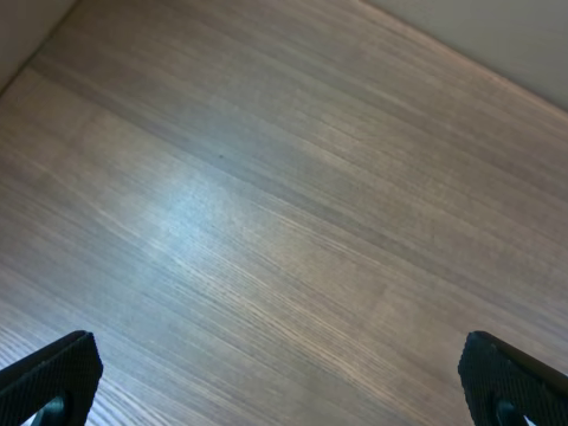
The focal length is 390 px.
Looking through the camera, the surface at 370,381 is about 14.8 in away.
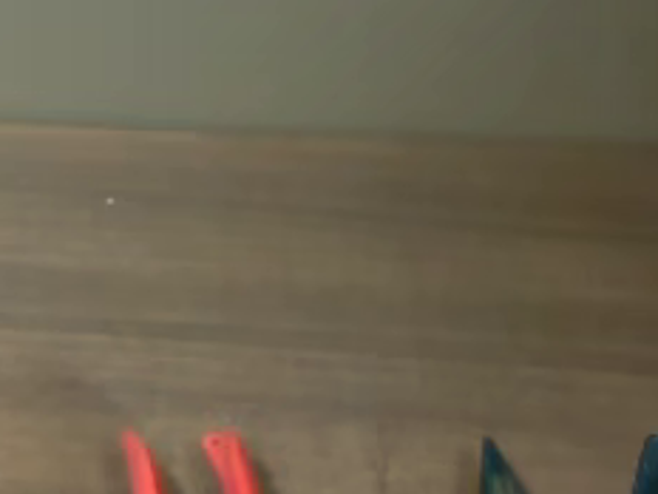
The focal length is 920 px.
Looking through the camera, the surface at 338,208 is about 21.4 in away.
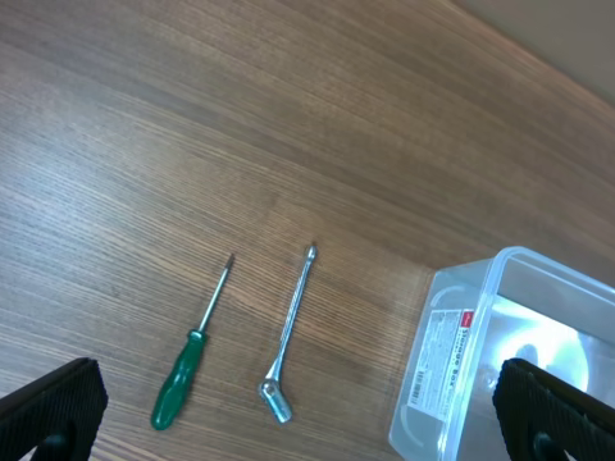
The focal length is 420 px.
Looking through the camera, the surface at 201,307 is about 13.0 in away.
